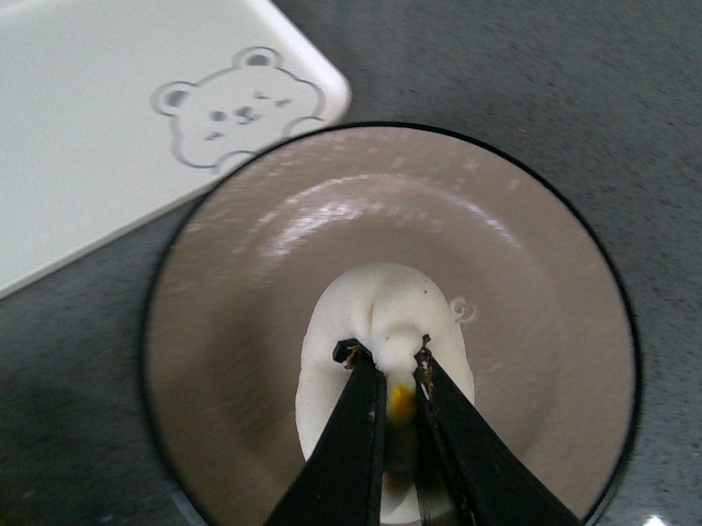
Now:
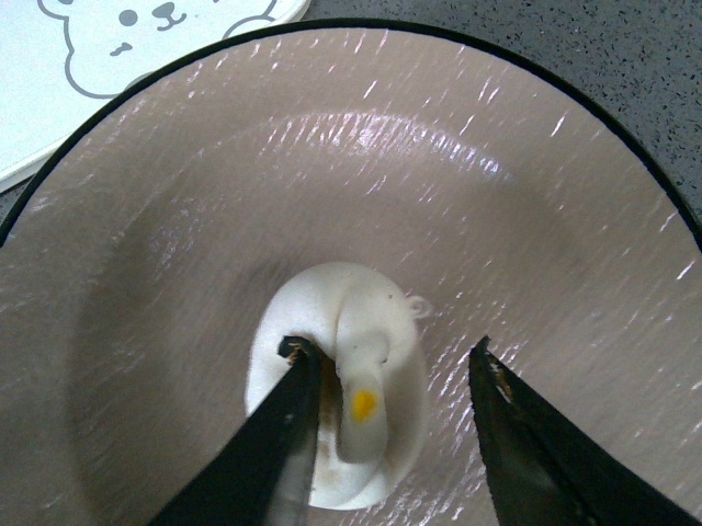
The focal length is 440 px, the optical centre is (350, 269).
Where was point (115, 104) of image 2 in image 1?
[243, 168]
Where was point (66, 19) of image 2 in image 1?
[174, 116]
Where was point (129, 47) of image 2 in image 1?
[220, 135]
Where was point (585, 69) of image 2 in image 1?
[530, 155]
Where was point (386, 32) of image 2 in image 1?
[405, 129]
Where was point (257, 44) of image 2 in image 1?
[331, 135]
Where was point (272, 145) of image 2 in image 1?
[336, 195]
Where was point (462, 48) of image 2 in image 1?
[455, 140]
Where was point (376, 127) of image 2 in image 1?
[401, 185]
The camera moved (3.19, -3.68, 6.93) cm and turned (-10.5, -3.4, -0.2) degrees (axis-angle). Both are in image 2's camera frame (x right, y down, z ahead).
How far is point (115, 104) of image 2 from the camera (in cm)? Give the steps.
In image 1: (243, 168)
Lens distortion: small
Corrected for the turn = (243, 168) rotated by (10.5, 3.4, 0.2) degrees = (265, 80)
Parallax in x = 265 - 115 = 150 px
Pixels from centre = 265 - 350 = -85 px
Depth = (focal length × move right - pixels from centre × move ahead) / parallax = (440 × 3.19 - (-85) × 6.93) / 150 = (1403.6 - (-589.05)) / 150 = 1992.65 / 150 = 13.3 cm
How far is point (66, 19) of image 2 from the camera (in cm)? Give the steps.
In image 1: (174, 116)
Lens distortion: small
Corrected for the turn = (174, 116) rotated by (10.5, 3.4, 0.2) degrees = (191, 23)
Parallax in x = 191 - 66 = 125 px
Pixels from centre = 191 - 350 = -159 px
Depth = (focal length × move right - pixels from centre × move ahead) / parallax = (440 × 3.19 - (-159) × 6.93) / 125 = (1403.6 - (-1101.87)) / 125 = 2505.47 / 125 = 20.0 cm
